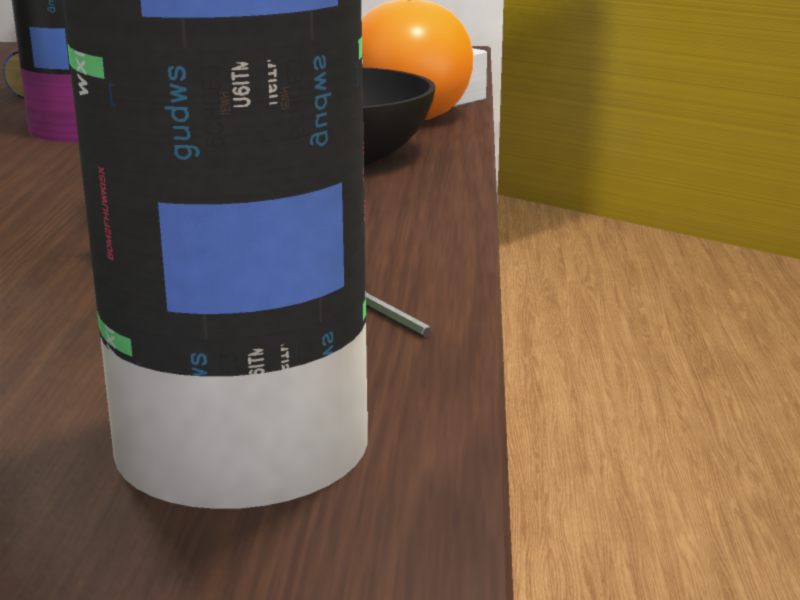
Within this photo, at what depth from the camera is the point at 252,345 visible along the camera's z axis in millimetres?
297

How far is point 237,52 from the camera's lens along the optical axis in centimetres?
26.8

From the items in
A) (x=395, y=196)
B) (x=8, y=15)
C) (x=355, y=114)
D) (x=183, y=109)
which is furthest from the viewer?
(x=8, y=15)

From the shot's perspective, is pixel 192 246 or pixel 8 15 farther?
pixel 8 15

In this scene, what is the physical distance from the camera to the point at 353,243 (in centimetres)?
31.0

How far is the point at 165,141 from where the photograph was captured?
276 millimetres

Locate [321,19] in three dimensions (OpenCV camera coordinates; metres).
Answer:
(-0.019, -0.068, 0.277)

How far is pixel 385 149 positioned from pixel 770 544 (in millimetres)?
1488

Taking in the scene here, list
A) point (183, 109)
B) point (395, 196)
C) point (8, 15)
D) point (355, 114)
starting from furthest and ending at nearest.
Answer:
point (8, 15)
point (395, 196)
point (355, 114)
point (183, 109)

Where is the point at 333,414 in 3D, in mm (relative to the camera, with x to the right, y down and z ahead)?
(-18, 32, 319)

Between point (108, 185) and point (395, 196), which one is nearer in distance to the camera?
point (108, 185)

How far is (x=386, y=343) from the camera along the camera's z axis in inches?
16.30

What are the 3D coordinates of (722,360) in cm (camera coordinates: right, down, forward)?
(70.8, 13.3, 253.0)

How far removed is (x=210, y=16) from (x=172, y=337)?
8.3 cm

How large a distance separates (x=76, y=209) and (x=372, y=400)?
251 millimetres

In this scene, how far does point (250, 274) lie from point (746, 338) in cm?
249.3

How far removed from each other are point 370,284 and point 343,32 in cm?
19.1

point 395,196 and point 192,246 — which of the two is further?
point 395,196

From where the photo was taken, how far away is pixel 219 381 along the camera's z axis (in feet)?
0.982

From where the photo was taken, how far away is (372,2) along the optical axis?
38.98 inches

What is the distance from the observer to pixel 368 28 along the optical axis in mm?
690

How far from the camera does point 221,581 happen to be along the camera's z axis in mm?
284

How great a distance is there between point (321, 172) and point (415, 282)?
182 mm
